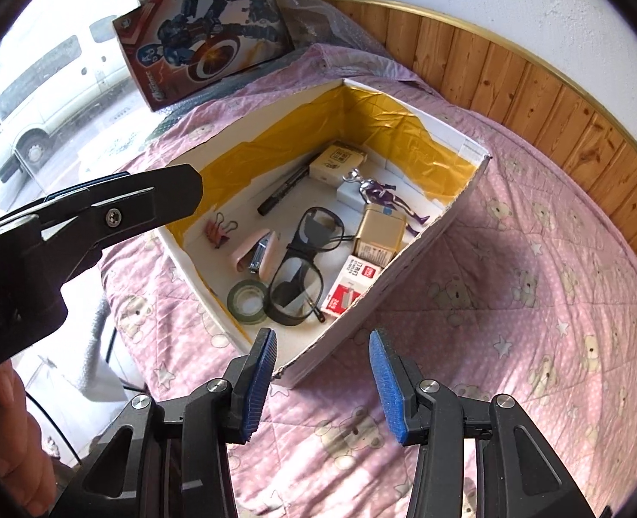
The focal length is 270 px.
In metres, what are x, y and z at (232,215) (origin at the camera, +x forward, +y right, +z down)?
(0.334, -0.114, -0.058)

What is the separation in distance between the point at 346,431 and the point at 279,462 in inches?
2.79

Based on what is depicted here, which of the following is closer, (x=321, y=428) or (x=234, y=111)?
(x=321, y=428)

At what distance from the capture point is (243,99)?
18.54 inches

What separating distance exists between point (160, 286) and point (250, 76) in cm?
56.5

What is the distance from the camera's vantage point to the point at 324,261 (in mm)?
299

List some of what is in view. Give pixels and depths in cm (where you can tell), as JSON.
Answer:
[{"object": "tape roll", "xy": [248, 302], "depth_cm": 27.1}, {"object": "glasses", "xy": [302, 274]}, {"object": "pink stapler", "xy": [259, 250], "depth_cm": 28.0}, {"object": "box", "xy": [418, 248]}]

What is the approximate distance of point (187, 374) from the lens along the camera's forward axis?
23.2 cm

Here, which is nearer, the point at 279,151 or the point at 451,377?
the point at 451,377

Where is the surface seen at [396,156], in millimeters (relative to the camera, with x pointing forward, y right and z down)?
(346, 110, -146)

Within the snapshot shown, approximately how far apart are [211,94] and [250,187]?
14.69 inches

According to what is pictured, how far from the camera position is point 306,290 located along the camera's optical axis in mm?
281

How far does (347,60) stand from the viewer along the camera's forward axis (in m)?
0.54

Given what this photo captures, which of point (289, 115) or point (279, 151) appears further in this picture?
point (279, 151)

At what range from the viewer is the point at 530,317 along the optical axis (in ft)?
0.84

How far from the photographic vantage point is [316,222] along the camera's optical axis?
0.32 m

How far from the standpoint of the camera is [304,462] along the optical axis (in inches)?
7.48

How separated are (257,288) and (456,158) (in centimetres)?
27.5
